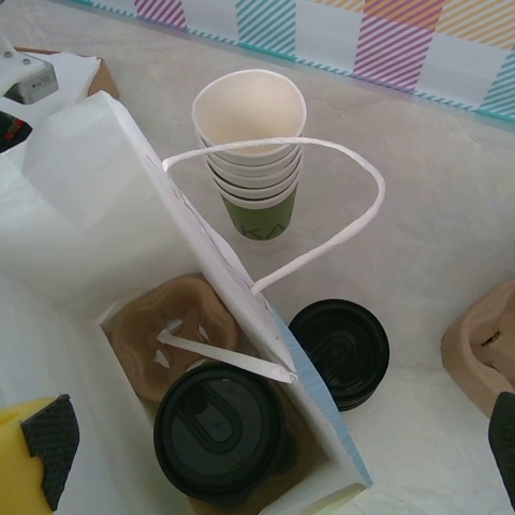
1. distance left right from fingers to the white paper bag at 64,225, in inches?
left: 5
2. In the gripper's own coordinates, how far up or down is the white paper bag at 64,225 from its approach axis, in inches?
down: 1
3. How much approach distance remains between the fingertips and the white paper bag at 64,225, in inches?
7
